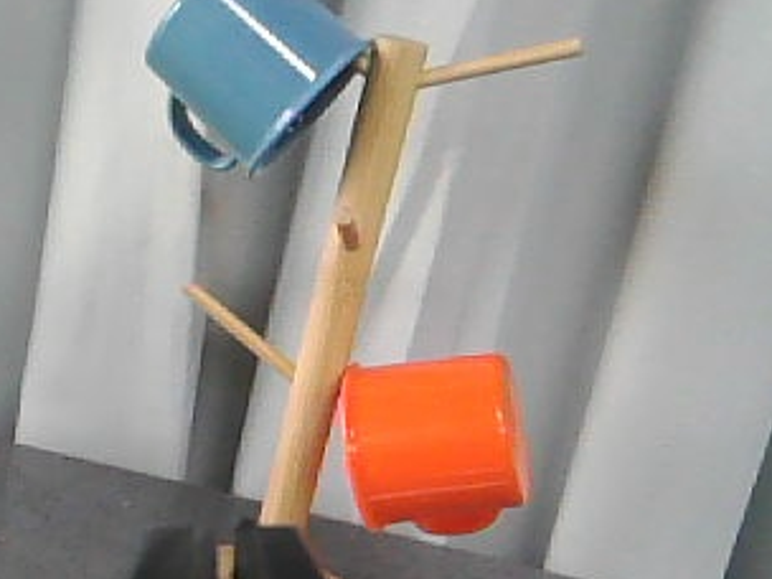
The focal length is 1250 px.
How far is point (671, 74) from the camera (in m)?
0.630
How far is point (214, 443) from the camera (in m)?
0.728
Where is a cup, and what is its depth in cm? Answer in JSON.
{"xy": [255, 54], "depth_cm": 47.3}
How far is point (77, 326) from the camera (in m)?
0.704
